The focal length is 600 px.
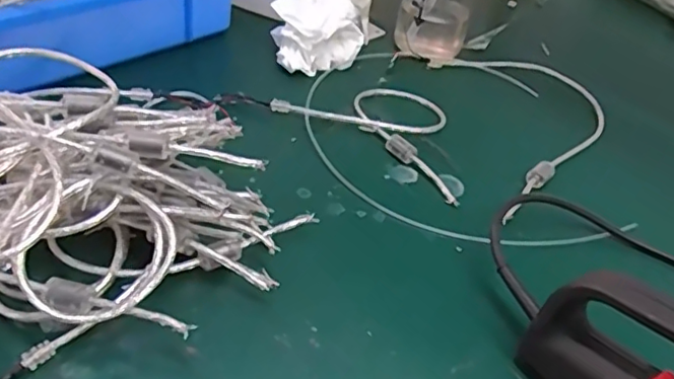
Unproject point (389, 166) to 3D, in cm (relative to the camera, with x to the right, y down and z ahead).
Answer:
(4.4, -1.9, 49.7)

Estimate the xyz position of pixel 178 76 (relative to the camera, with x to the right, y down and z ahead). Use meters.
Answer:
(-0.156, -0.111, 0.587)

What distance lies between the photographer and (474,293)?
411 mm

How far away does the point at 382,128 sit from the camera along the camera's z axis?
0.52m

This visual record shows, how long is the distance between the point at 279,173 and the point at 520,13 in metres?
0.45

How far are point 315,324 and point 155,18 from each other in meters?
0.33

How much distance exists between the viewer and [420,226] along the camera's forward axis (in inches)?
17.89

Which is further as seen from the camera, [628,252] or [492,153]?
[492,153]

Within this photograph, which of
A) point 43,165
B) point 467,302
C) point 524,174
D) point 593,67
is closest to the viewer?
point 43,165

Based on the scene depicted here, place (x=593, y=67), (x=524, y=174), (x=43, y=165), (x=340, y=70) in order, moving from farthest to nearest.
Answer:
(x=593, y=67), (x=340, y=70), (x=524, y=174), (x=43, y=165)

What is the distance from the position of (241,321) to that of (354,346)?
72 millimetres

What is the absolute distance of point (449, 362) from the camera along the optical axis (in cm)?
37.1

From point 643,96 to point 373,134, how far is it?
316 mm

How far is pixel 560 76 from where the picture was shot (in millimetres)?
638

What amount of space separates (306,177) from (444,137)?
0.14 m

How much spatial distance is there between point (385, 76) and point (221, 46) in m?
0.17

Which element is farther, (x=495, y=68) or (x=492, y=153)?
(x=495, y=68)

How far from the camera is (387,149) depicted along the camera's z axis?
19.98 inches

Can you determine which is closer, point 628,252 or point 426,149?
point 628,252

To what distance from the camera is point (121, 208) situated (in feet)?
1.17

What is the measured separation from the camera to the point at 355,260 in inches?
16.62

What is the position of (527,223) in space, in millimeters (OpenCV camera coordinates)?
(150, 27, 469)

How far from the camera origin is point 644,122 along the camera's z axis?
591 millimetres
